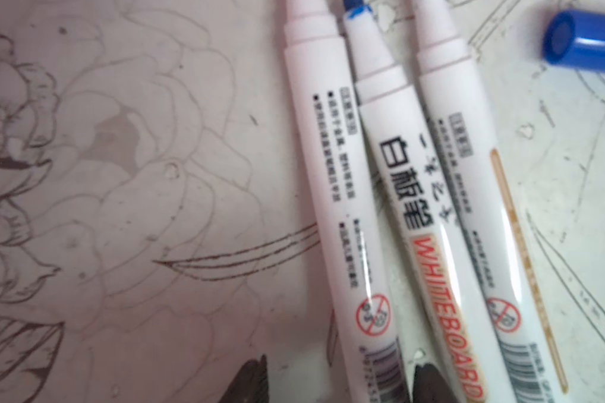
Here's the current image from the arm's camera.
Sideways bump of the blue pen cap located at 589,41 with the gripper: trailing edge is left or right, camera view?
left
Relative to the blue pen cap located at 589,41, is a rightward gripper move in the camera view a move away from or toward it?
toward
